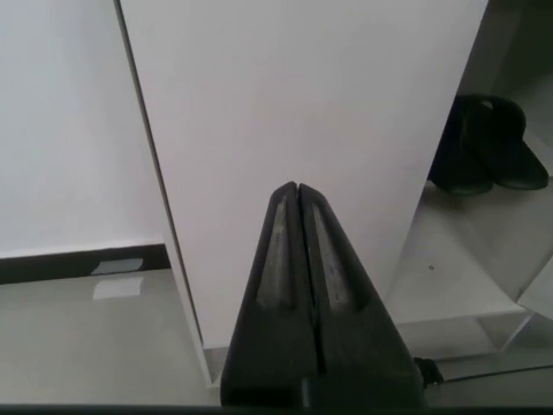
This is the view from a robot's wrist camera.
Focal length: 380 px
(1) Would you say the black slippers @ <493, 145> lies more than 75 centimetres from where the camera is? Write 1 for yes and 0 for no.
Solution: 0
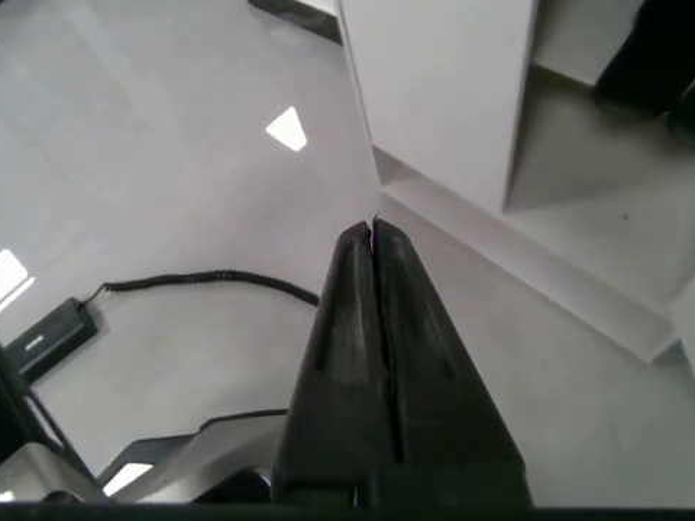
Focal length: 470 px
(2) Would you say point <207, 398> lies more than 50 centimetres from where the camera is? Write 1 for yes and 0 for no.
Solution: 1
